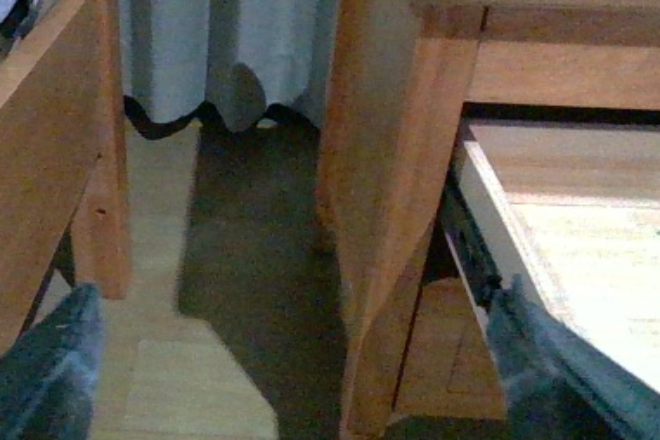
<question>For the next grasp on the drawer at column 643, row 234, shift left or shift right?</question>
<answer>Right.</answer>
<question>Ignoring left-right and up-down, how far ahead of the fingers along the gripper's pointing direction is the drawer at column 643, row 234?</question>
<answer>8.8 inches.</answer>
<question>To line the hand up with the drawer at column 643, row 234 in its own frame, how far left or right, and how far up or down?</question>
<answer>Right: 8.4 inches, down: 5.8 inches.</answer>
